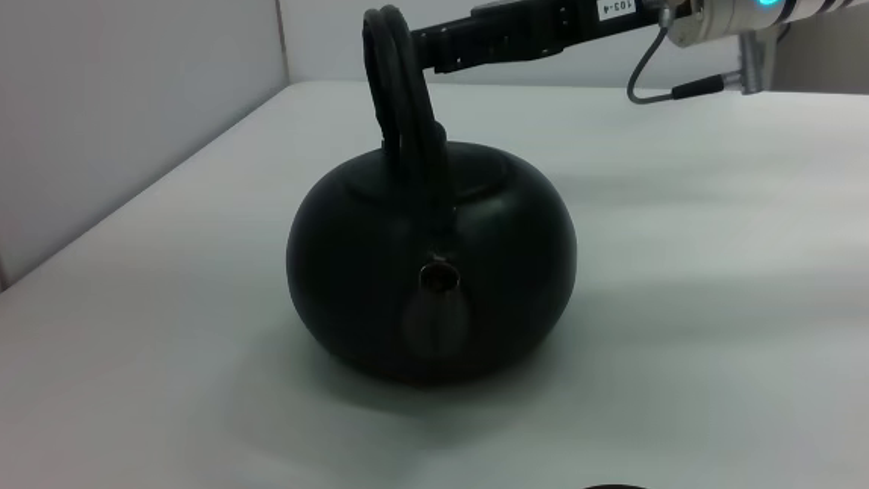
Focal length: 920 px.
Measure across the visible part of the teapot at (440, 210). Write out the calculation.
Actual span ≈ 11.6 cm
Edges: (330, 172), (576, 257)
Span in the image = √((576 − 330)² + (257 − 172)²) = 260 px
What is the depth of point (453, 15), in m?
0.797
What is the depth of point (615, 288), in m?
0.487
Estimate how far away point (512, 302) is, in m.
0.377
